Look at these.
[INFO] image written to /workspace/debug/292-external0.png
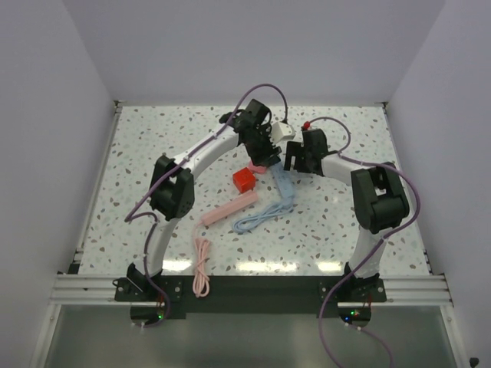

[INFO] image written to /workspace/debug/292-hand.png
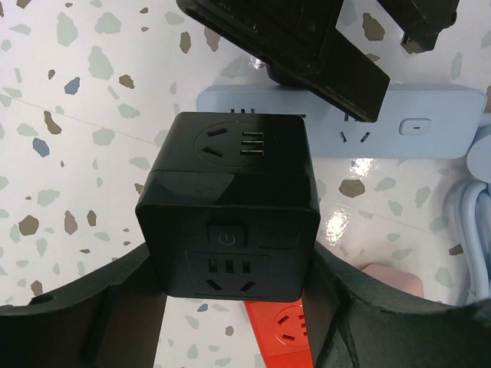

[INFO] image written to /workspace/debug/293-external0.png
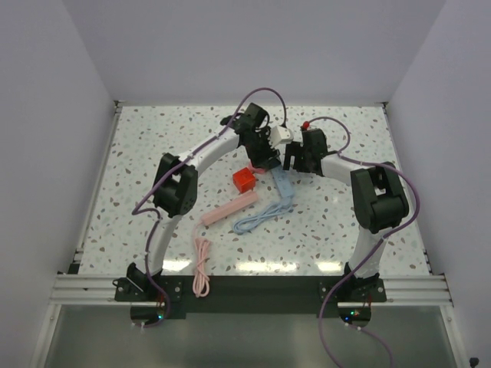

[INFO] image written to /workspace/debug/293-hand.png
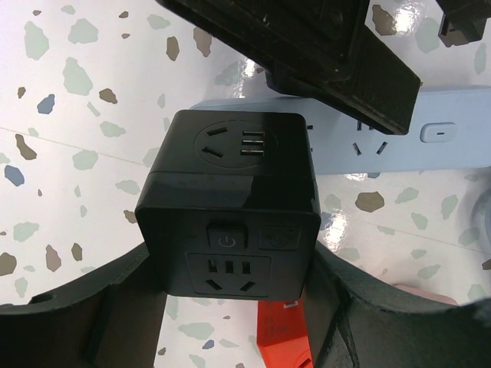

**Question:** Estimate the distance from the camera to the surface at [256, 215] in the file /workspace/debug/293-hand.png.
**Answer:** about 91 millimetres

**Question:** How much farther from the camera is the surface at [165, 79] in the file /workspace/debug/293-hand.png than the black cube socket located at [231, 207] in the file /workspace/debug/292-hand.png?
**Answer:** 100 millimetres

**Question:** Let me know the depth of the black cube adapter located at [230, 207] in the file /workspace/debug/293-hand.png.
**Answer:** about 90 millimetres

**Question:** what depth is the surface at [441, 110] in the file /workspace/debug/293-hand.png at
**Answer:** about 159 millimetres

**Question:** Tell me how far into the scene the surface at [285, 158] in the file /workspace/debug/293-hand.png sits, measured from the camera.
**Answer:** about 107 millimetres

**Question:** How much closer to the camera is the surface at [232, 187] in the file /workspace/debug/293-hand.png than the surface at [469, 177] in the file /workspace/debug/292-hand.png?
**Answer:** 122 millimetres

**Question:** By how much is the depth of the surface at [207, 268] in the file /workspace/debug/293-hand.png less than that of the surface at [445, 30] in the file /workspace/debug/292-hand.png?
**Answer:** 85 millimetres

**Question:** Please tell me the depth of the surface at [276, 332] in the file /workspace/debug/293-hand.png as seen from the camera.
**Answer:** about 165 millimetres

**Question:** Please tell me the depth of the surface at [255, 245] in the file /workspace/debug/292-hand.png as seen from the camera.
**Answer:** about 101 millimetres

